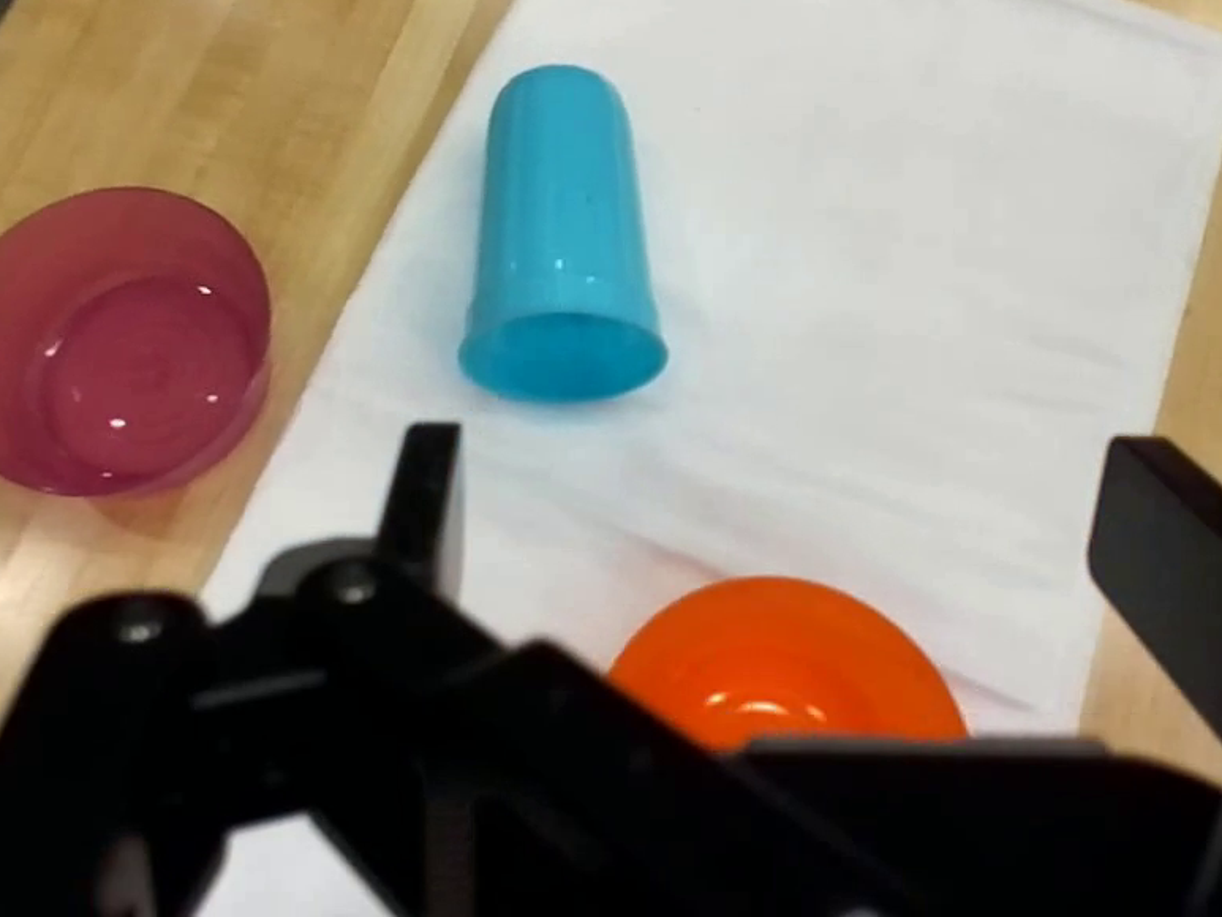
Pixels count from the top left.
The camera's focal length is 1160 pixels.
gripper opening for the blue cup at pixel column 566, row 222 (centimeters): 6
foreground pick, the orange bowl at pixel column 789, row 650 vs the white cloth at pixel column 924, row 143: orange bowl
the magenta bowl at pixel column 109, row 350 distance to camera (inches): 19
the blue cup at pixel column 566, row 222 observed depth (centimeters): 42
